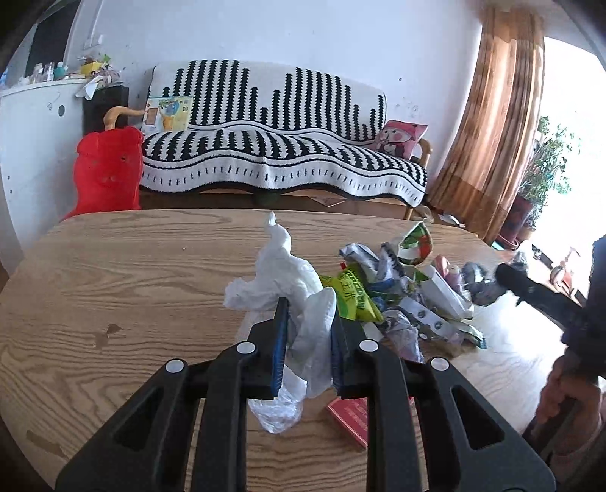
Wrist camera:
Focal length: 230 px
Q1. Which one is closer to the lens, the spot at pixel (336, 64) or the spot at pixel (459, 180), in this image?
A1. spot at pixel (336, 64)

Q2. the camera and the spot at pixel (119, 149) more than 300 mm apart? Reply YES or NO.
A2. YES

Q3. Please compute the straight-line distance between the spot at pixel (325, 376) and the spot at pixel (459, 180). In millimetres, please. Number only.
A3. 2407

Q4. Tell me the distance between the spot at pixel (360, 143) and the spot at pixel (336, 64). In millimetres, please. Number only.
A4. 629

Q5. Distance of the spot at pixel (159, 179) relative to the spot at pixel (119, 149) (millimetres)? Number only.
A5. 216

